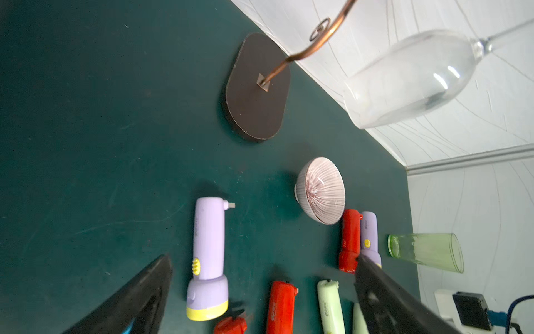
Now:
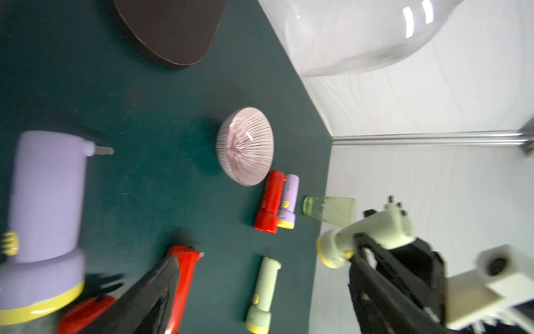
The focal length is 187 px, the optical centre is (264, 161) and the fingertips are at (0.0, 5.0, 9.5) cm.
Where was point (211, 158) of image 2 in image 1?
[293, 203]
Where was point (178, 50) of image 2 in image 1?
[263, 129]
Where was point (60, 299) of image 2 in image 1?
[219, 309]
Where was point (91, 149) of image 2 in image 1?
[227, 205]
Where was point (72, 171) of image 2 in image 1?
[219, 220]
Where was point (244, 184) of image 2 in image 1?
[325, 223]
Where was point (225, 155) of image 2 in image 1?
[306, 199]
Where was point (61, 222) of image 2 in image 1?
[217, 254]
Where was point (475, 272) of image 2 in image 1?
out of view
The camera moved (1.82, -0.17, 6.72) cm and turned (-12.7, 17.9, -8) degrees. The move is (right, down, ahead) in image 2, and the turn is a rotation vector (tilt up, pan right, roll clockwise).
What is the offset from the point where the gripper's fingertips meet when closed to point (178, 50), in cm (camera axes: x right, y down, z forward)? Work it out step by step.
Match in image 1: (263, 129)
Lens distortion: small
Corrected for the turn = (263, 129) rotated by (12.7, -17.9, 8) degrees = (209, 77)
Disparity in x = 209 - 178 = 31 px
Pixels from centre = 209 - 264 = -55 px
Depth = (focal length * move right - pixels from centre * move ahead) / disparity = (187 * 1.82 - (-55) * 6.72) / 31 = (340.34 - (-369.6)) / 31 = 709.94 / 31 = 22.9 cm
Right of the camera ≈ -10.5 cm
Down from the camera ≈ -12.7 cm
From the fingertips = (right, down, depth) - fingertips = (-10.5, -12.7, 22.9) - (0.0, 5.0, 9.5) = (-10.5, -17.7, 13.4) cm
Would the fingertips close on that exact spot? no
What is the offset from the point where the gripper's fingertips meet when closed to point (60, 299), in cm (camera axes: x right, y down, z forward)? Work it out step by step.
Match in image 1: (219, 309)
Lens distortion: small
Corrected for the turn = (219, 309) rotated by (12.7, -17.9, 8) degrees = (143, 255)
Disparity in x = 143 - 60 = 83 px
Pixels from centre = 143 - 264 = -121 px
Depth = (focal length * move right - pixels from centre * move ahead) / disparity = (187 * 1.82 - (-121) * 6.72) / 83 = (340.34 - (-813.12)) / 83 = 1153.46 / 83 = 13.9 cm
Right of the camera ≈ -15.2 cm
Down from the camera ≈ 9.7 cm
From the fingertips = (right, down, depth) - fingertips = (-15.2, 9.7, 13.9) - (0.0, 5.0, 9.5) = (-15.2, 4.7, 4.4) cm
Would the fingertips close on that exact spot? no
